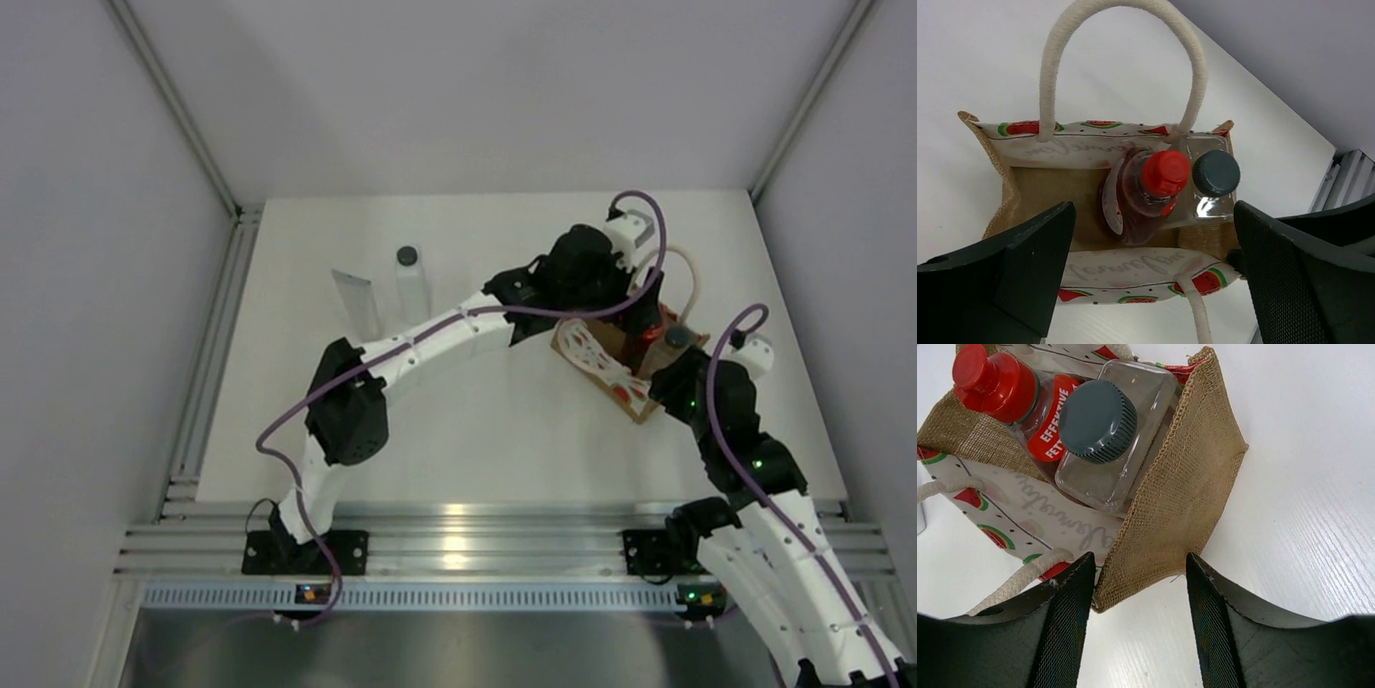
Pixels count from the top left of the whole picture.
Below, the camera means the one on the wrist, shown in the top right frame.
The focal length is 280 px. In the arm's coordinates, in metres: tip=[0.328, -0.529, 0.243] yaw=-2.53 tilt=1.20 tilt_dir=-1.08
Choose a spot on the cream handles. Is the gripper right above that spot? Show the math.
Cream handles: at (1199, 66)
Spot straight below the gripper: (1119, 229)
Error right in the picture ≈ 0.029 m
Error up in the picture ≈ 0.091 m
Picture right, in the arm's axes = (cos(yaw), sin(yaw)) = (cos(-2.53), sin(-2.53)) = (-0.819, -0.574)
Picture up, in the arm's axes = (-sin(yaw), cos(yaw)) = (0.574, -0.819)
Move = error right × picture right + error up × picture up = 0.029 × (-0.819, -0.574) + 0.091 × (0.574, -0.819) = (0.028, -0.091) m
Target = tip + move = (0.328, -0.529) + (0.028, -0.091) = (0.356, -0.620) m
Distance to move = √(0.028² + (-0.091)²) = 0.095 m
Lined up (within 0.02 m)? 0.095 ≥ 0.02, so no
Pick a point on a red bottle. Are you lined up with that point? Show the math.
Red bottle: at (1164, 175)
Spot straight below the gripper: (1119, 229)
Error right in the picture ≈ 0.011 m
Error up in the picture ≈ 0.023 m
Picture right, in the arm's axes = (cos(yaw), sin(yaw)) = (cos(-2.53), sin(-2.53)) = (-0.819, -0.574)
Picture up, in the arm's axes = (-sin(yaw), cos(yaw)) = (0.574, -0.819)
Move = error right × picture right + error up × picture up = 0.011 × (-0.819, -0.574) + 0.023 × (0.574, -0.819) = (0.004, -0.025) m
Target = tip + move = (0.328, -0.529) + (0.004, -0.025) = (0.332, -0.554) m
Distance to move = √(0.004² + (-0.025)²) = 0.025 m
Lined up (within 0.02 m)? 0.025 ≥ 0.02, so no
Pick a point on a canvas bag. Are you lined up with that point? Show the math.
Canvas bag: at (1110, 271)
Spot straight below the gripper: (1119, 229)
Error right in the picture ≈ -0.002 m
Error up in the picture ≈ -0.035 m
Picture right, in the arm's axes = (cos(yaw), sin(yaw)) = (cos(-2.53), sin(-2.53)) = (-0.819, -0.574)
Picture up, in the arm's axes = (-sin(yaw), cos(yaw)) = (0.574, -0.819)
Move = error right × picture right + error up × picture up = -0.002 × (-0.819, -0.574) + (-0.035) × (0.574, -0.819) = (-0.018, 0.030) m
Target = tip + move = (0.328, -0.529) + (-0.018, 0.030) = (0.310, -0.499) m
Distance to move = √((-0.018)² + 0.030²) = 0.035 m
Lined up (within 0.02 m)? 0.035 ≥ 0.02, so no
